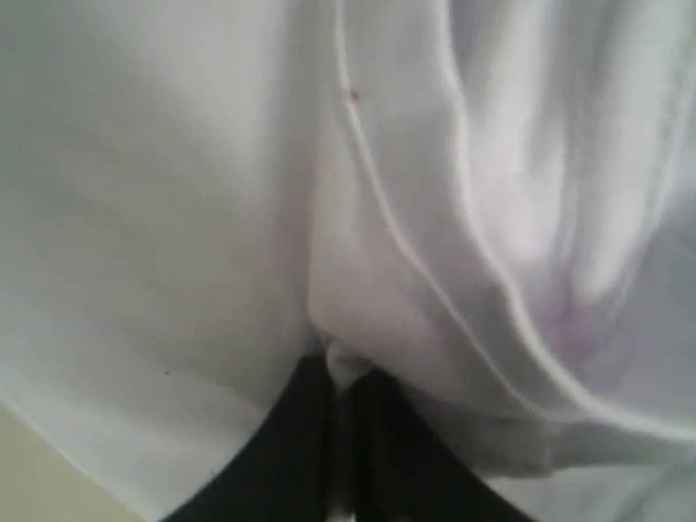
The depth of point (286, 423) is 3.5in.
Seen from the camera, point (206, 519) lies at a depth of 2.6in.
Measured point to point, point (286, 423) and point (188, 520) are 1.1in apart.
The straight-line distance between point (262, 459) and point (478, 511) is 1.2in.
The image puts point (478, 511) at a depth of 2.7in.
